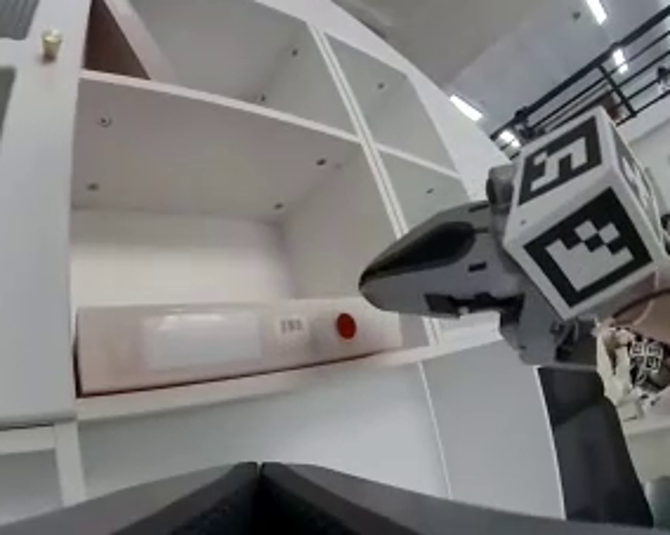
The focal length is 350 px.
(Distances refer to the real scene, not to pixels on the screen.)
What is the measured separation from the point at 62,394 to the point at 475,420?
74.1cm

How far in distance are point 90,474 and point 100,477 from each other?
0.012 metres

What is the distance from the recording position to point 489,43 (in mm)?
4334

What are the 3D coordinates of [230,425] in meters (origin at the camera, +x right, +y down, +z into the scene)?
(-0.147, 0.231, 0.471)

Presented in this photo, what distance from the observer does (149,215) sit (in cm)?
51.3

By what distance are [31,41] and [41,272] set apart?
0.826 ft

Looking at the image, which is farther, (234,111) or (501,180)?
(234,111)

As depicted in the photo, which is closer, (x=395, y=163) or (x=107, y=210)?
(x=107, y=210)

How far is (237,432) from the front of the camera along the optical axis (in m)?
0.474

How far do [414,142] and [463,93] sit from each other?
207.81 inches

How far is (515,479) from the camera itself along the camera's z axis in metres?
0.617

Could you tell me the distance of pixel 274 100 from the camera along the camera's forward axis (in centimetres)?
70.0

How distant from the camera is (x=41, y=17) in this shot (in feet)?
0.825

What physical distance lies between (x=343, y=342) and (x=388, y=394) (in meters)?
0.436

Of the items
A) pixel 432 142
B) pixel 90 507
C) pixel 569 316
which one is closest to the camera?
pixel 90 507

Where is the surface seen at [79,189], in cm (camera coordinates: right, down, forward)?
(-34.6, -11.4, 40.7)

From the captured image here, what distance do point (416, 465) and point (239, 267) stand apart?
1.770 feet

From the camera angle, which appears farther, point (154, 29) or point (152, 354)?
point (154, 29)

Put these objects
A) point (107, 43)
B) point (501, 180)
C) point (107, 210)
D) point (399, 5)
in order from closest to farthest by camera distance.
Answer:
point (501, 180) < point (107, 43) < point (107, 210) < point (399, 5)

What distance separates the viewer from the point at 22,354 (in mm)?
159

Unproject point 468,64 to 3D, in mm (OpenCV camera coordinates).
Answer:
(1923, -2812, 4638)

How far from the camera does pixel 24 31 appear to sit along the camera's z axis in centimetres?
23.4

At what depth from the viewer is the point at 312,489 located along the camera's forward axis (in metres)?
0.086
